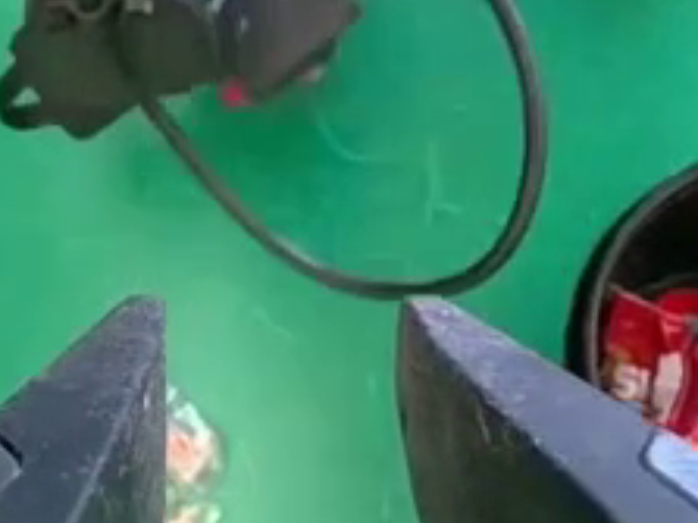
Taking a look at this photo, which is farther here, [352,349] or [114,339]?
[352,349]

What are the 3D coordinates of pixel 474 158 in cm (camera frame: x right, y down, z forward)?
(5.8, -5.0, 49.6)

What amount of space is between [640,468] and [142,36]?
270 millimetres

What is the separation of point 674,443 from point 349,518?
39.4 centimetres

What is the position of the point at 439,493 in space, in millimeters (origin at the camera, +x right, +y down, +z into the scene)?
(8, 21, 96)

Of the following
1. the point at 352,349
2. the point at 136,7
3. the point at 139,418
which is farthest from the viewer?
the point at 352,349

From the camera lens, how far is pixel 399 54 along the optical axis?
0.510 meters

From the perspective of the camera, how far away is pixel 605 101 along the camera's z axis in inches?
19.68

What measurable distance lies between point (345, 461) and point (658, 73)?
235 millimetres

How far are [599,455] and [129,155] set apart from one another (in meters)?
0.453

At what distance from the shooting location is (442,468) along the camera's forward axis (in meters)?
0.095

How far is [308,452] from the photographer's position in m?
0.466

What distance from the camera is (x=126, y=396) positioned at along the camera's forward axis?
80 millimetres

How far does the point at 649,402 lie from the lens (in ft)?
1.407

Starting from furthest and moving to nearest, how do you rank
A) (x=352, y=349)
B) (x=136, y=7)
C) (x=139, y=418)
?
(x=352, y=349)
(x=136, y=7)
(x=139, y=418)

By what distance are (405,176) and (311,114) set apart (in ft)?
0.184

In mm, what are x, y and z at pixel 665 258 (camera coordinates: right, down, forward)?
(124, -2, 427)

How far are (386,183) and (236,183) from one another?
0.239ft

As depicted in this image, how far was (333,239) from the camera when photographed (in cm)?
48.9

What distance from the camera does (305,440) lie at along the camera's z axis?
1.534ft

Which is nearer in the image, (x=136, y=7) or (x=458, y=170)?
(x=136, y=7)

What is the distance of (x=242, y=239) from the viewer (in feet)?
1.609
